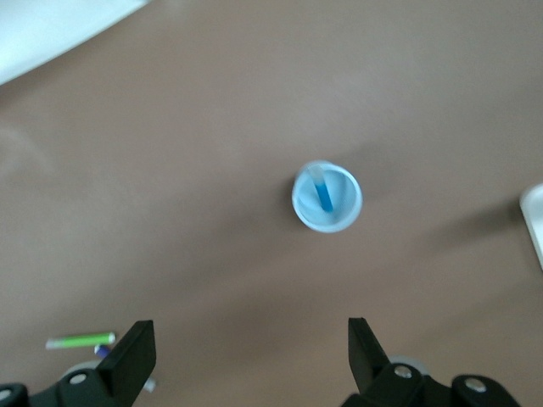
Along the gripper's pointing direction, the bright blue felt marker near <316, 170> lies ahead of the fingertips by 33 cm.
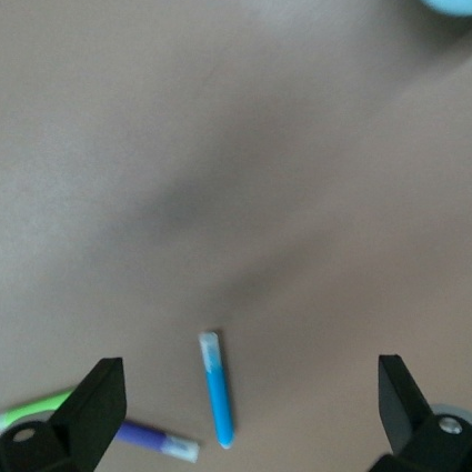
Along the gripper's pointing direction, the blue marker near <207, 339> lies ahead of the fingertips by 21 cm.
